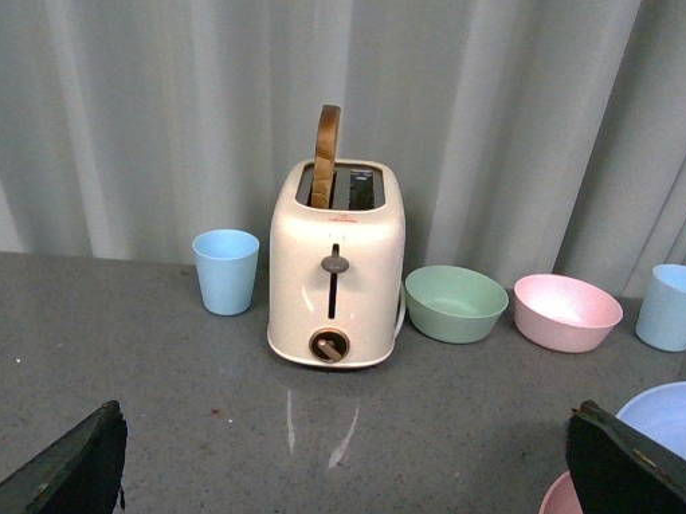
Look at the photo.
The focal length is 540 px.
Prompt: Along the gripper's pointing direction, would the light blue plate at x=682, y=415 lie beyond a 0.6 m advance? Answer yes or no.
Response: No.

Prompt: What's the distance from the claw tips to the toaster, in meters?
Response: 0.365

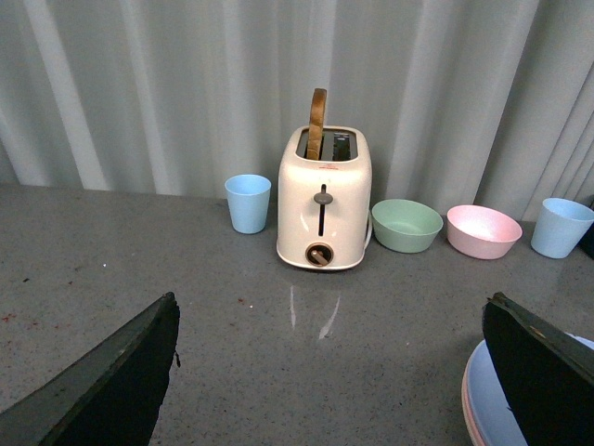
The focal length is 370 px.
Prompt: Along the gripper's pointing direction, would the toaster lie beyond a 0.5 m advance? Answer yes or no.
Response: No.

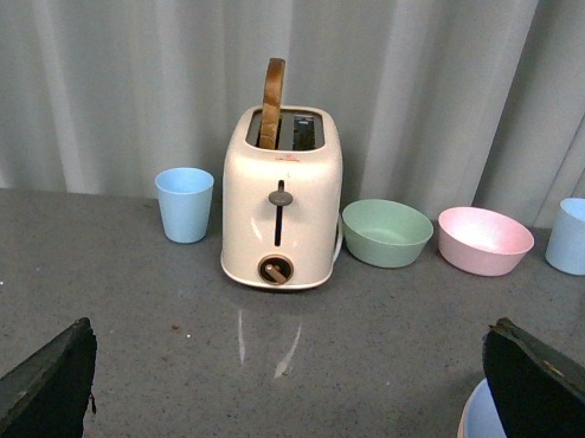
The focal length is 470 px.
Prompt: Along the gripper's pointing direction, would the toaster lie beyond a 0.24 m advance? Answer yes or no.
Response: Yes.

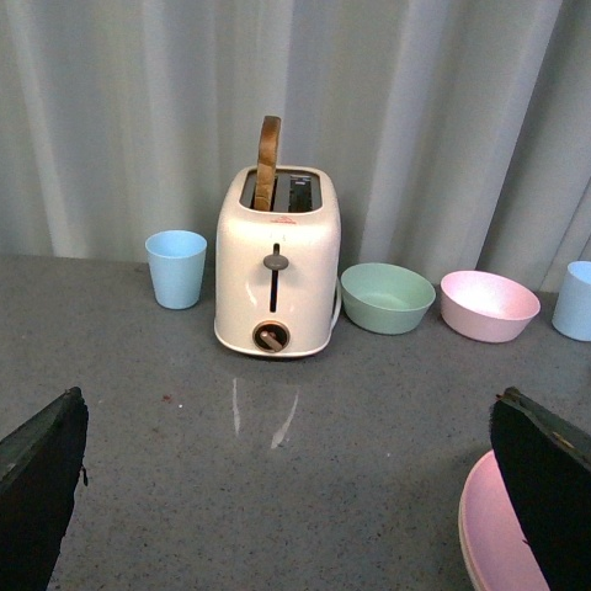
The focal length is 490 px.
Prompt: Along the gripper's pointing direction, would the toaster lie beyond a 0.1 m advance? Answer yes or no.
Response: Yes.

